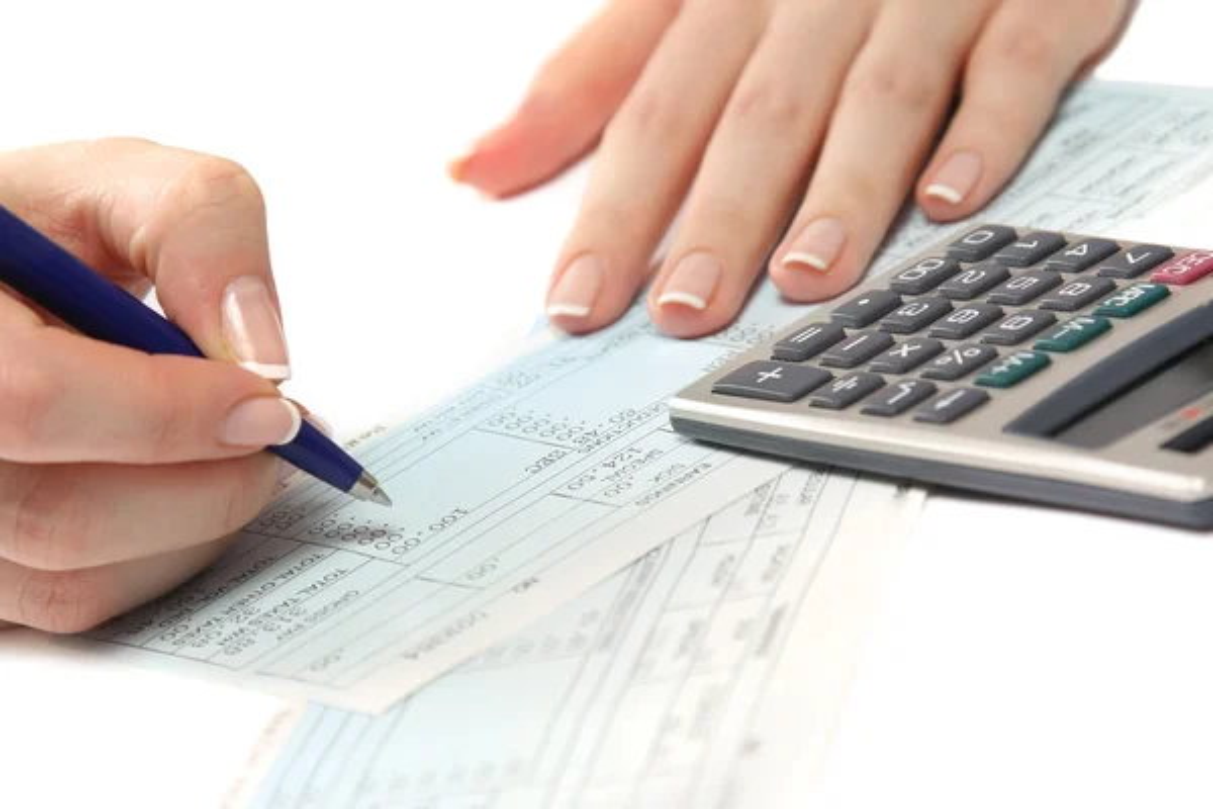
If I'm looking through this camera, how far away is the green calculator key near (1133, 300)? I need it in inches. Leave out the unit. 14.4
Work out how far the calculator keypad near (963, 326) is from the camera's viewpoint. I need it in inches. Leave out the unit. 14.7
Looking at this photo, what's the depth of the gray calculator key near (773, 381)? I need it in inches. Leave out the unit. 14.6
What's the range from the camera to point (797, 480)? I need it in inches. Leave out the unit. 14.2
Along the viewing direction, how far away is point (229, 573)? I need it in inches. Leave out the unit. 14.5
